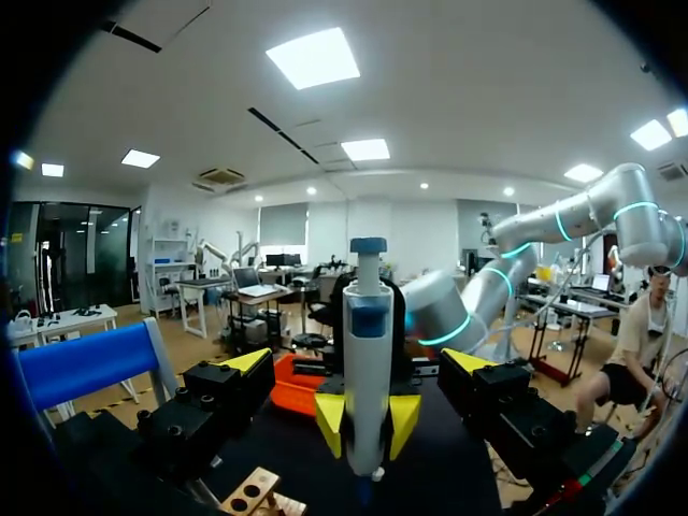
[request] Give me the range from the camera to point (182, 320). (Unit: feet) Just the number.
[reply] 9.9
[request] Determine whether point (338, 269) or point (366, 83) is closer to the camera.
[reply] point (366, 83)
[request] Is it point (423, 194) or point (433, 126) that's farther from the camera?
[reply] point (423, 194)
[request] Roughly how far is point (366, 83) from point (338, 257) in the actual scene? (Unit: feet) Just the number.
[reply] 14.1
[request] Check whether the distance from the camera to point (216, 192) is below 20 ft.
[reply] yes
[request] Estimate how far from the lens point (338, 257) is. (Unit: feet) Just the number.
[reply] 18.1
